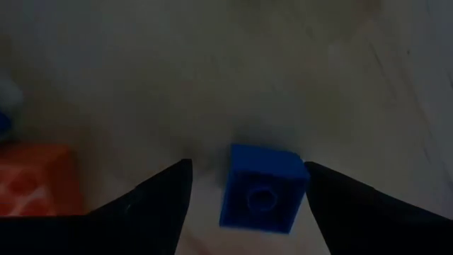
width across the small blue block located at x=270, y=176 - 31 mm.
